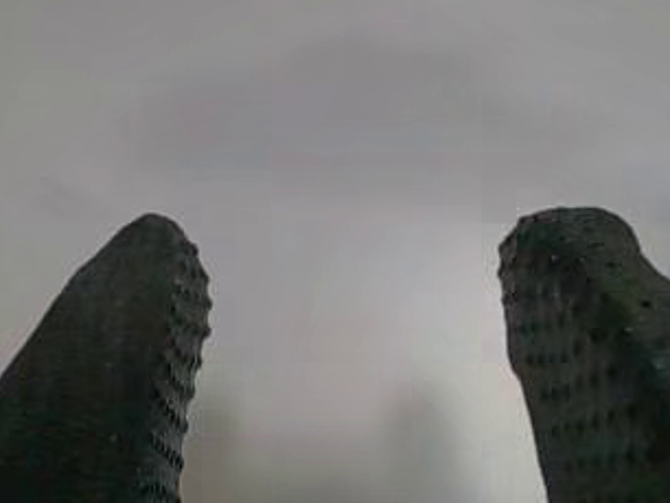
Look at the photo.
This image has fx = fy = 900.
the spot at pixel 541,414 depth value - 9 centimetres
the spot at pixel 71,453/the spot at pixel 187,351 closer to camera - The spot at pixel 71,453
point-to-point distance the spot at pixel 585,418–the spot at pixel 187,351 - 4 centimetres
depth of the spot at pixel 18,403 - 7 centimetres
